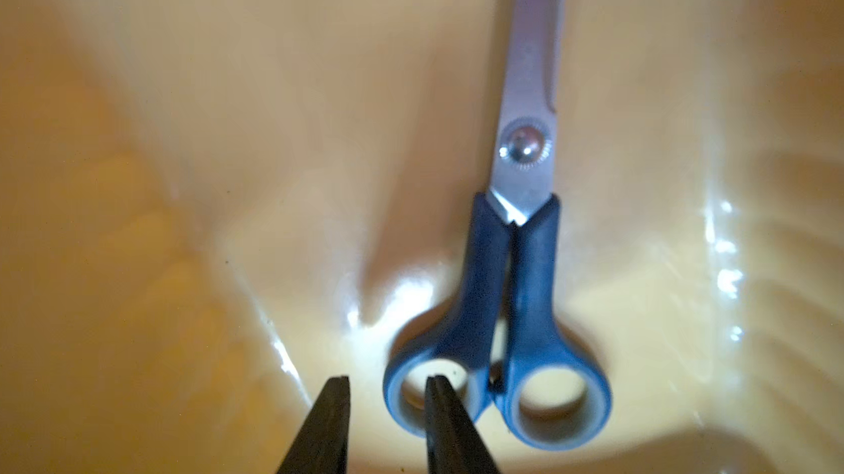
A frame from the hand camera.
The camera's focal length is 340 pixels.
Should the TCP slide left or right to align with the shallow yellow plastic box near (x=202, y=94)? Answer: To line up with the shallow yellow plastic box near (x=202, y=94), the gripper must shift left.
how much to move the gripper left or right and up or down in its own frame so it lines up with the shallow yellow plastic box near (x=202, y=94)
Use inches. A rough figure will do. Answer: The in-plane displacement from the gripper axis to the shallow yellow plastic box near (x=202, y=94) amounts to 2 in to the left and 3 in up.
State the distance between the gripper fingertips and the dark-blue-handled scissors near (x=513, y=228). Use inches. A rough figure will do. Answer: Measured at the fingertips, my distance to the dark-blue-handled scissors near (x=513, y=228) is 2 in.
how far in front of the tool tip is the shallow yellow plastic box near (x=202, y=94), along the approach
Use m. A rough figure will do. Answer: The along-axis distance from the fingertips to the shallow yellow plastic box near (x=202, y=94) works out to 0.03 m.
